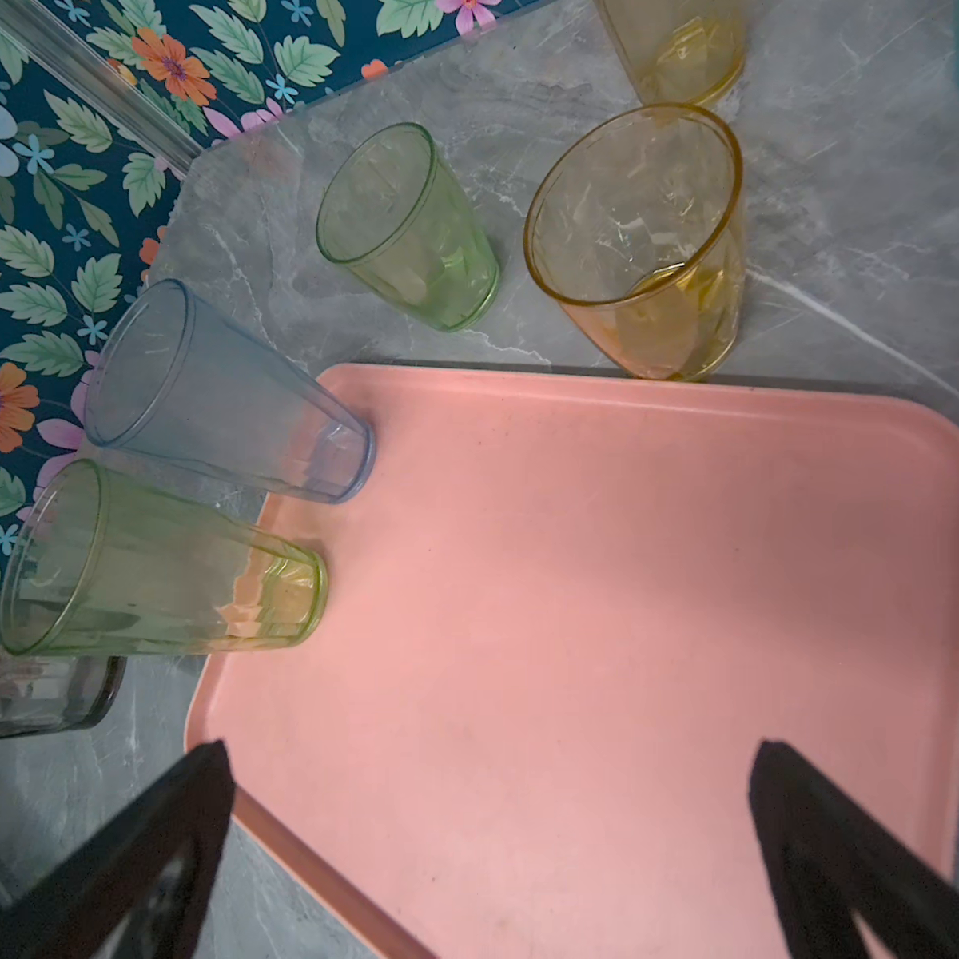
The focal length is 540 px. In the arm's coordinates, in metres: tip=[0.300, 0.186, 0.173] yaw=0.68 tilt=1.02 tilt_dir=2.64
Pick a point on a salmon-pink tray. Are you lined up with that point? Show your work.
Salmon-pink tray: pixel (640, 577)
Spot straight below the gripper: (685, 747)
Offset right in the image ≈ -0.009 m
Offset up in the image ≈ 0.065 m
Image right, in the arm's axes = (cos(yaw), sin(yaw)) = (cos(0.68), sin(0.68)) = (0.778, 0.629)
Image up, in the arm's axes = (-sin(yaw), cos(yaw)) = (-0.629, 0.778)
Move = offset right * image right + offset up * image up = -0.009 * (0.778, 0.629) + 0.065 * (-0.629, 0.778) = (-0.048, 0.045) m
New position = tip + move = (0.300, 0.186) + (-0.048, 0.045) = (0.252, 0.231) m
Distance to move = sqrt((-0.048)^2 + 0.045^2) = 0.066 m
Lined up (within 0.02 m)? 0.066 >= 0.02, so no
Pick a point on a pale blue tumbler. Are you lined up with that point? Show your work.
Pale blue tumbler: pixel (204, 401)
Spot straight below the gripper: (685, 747)
Offset right in the image ≈ -0.165 m
Offset up in the image ≈ 0.136 m
Image right, in the arm's axes = (cos(yaw), sin(yaw)) = (cos(0.68), sin(0.68)) = (0.778, 0.629)
Image up, in the arm's axes = (-sin(yaw), cos(yaw)) = (-0.629, 0.778)
Move = offset right * image right + offset up * image up = -0.165 * (0.778, 0.629) + 0.136 * (-0.629, 0.778) = (-0.214, 0.002) m
New position = tip + move = (0.300, 0.186) + (-0.214, 0.002) = (0.086, 0.188) m
Distance to move = sqrt((-0.214)^2 + 0.002^2) = 0.214 m
Lined up (within 0.02 m)? 0.214 >= 0.02, so no
